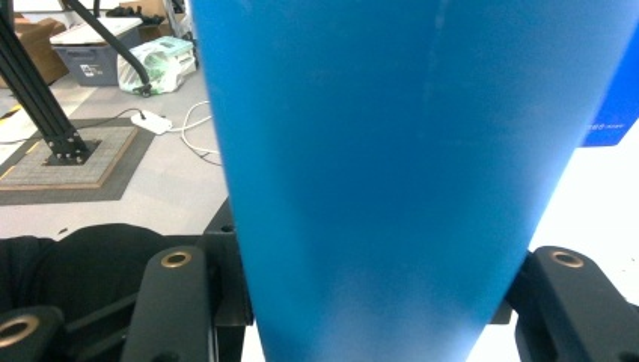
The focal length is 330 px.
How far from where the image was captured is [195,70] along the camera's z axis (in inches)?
103.20

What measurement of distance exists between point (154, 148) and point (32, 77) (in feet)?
1.871

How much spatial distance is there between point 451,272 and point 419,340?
0.86 inches

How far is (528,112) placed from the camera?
41mm

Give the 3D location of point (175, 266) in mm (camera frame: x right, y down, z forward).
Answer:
(-31, 18, 71)

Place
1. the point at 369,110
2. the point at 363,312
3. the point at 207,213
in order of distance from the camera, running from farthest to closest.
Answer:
the point at 207,213 → the point at 363,312 → the point at 369,110

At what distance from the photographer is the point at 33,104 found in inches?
57.86

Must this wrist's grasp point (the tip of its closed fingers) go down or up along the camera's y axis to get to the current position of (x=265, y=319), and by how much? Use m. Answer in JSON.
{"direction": "down", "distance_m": 0.024}

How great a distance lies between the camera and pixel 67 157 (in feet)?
5.494

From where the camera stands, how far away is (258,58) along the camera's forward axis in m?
0.038

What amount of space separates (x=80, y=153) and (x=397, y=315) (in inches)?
80.31

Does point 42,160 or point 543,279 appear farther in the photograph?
point 42,160

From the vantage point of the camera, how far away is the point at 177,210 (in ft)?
4.511

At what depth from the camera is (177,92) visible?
7.460 feet

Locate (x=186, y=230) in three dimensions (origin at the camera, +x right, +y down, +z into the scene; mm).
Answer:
(-521, 193, 1282)

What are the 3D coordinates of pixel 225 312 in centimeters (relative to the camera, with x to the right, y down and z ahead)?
(-2.3, 3.2, 8.0)

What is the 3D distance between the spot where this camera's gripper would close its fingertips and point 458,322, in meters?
0.054

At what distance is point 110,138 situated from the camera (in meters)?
1.824

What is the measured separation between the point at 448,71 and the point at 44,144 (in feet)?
7.858

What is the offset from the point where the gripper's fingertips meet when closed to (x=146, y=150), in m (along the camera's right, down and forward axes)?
(-0.929, -0.171, 1.632)

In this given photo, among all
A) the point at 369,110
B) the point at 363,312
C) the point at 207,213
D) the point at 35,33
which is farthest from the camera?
the point at 35,33

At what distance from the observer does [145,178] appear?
155.6 cm

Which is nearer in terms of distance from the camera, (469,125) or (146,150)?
(469,125)

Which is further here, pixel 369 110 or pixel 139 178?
pixel 139 178

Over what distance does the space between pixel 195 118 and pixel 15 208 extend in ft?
3.101

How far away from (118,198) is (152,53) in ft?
4.635

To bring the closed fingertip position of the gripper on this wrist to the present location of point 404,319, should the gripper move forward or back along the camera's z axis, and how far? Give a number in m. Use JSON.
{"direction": "back", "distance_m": 0.048}
